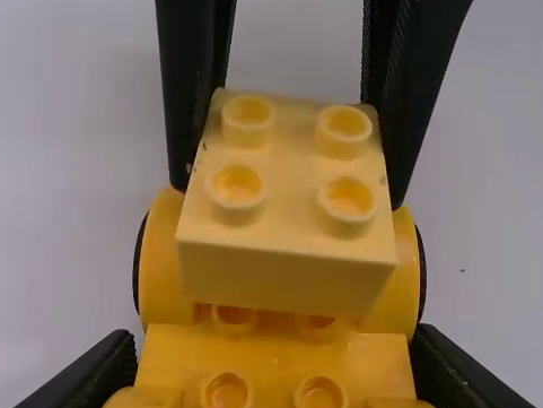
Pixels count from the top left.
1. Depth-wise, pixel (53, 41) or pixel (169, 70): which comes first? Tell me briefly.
From the camera's viewpoint, the closer of pixel (53, 41) and pixel (169, 70) is pixel (169, 70).
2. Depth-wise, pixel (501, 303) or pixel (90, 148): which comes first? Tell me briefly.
From the camera's viewpoint, the closer of pixel (501, 303) and pixel (90, 148) is pixel (501, 303).
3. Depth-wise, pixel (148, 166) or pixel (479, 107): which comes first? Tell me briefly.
From the camera's viewpoint, the closer of pixel (148, 166) and pixel (479, 107) is pixel (148, 166).
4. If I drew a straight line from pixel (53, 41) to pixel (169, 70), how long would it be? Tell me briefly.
Pixel (53, 41) and pixel (169, 70) are 142 mm apart.
